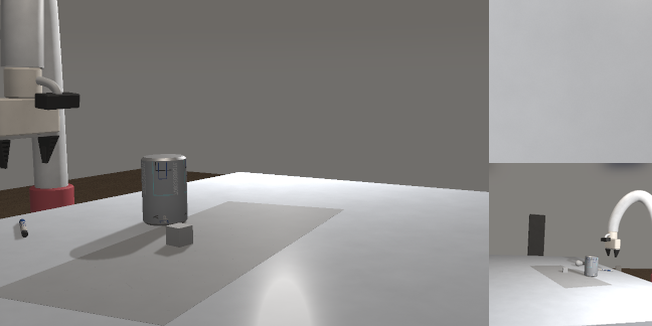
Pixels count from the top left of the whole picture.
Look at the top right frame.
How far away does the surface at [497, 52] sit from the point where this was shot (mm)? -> 208 millimeters
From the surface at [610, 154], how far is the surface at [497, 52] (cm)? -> 10.7 centimeters
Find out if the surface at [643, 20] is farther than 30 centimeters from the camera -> nope
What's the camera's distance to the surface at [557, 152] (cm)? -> 21.4 centimeters
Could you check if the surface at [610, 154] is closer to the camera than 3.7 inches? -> nope
